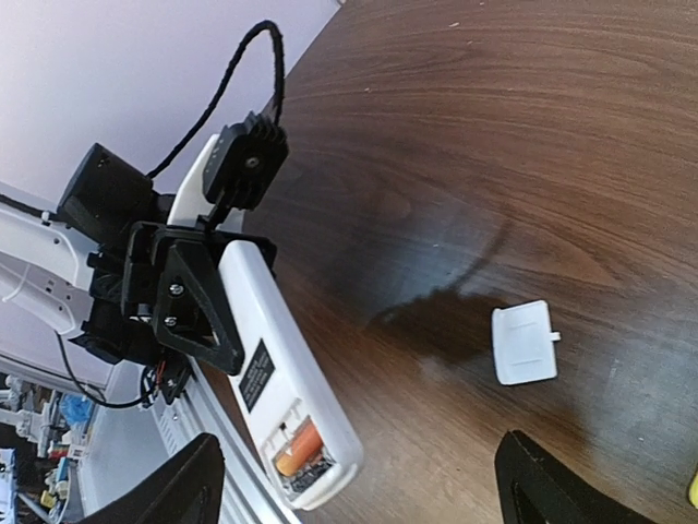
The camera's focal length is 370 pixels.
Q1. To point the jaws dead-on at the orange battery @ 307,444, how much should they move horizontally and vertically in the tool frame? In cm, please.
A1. Left by 2.0 cm, down by 2.8 cm.

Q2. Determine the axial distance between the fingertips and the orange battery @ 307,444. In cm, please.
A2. 2.6 cm.

